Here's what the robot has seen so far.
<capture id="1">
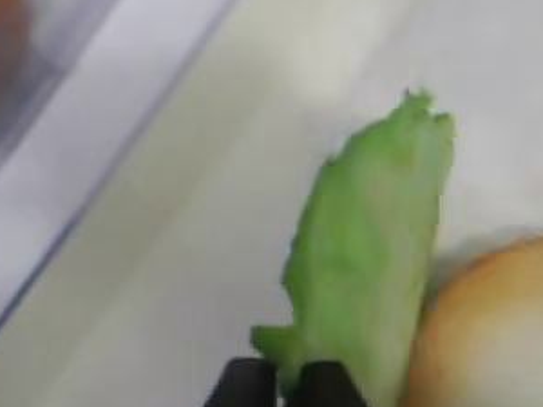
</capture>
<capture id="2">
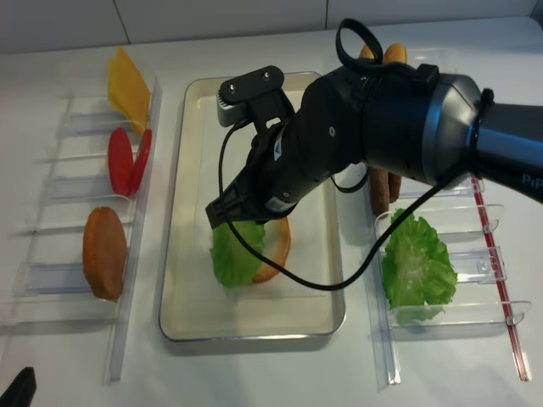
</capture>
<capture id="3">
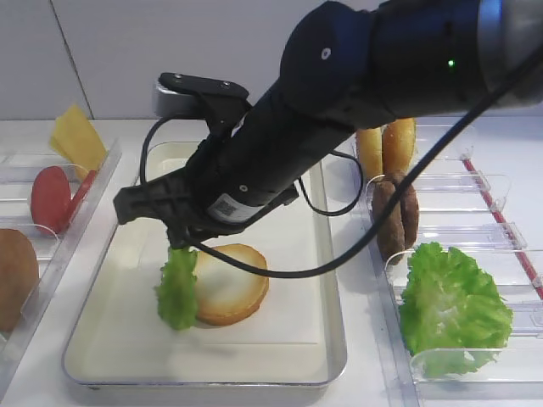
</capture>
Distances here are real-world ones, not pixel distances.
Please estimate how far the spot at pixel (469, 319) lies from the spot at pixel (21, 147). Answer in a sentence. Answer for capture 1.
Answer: Measured point to point, the spot at pixel (469, 319) and the spot at pixel (21, 147) are 15.3 cm apart.
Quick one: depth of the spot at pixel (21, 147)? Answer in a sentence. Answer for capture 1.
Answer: The distance from the camera to the spot at pixel (21, 147) comes out to 27.2 cm.
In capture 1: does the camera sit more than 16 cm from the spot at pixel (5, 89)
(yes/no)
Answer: Yes
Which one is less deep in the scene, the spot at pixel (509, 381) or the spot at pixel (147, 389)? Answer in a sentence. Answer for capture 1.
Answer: Between the spot at pixel (509, 381) and the spot at pixel (147, 389), the one that comes first in depth is the spot at pixel (509, 381).
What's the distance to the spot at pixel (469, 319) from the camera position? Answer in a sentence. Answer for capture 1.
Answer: Relative to the camera, the spot at pixel (469, 319) sits at a depth of 18.4 cm.
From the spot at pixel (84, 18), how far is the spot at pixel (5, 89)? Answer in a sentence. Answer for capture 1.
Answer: In the real scene, the spot at pixel (84, 18) and the spot at pixel (5, 89) are separated by 3.1 cm, point to point.
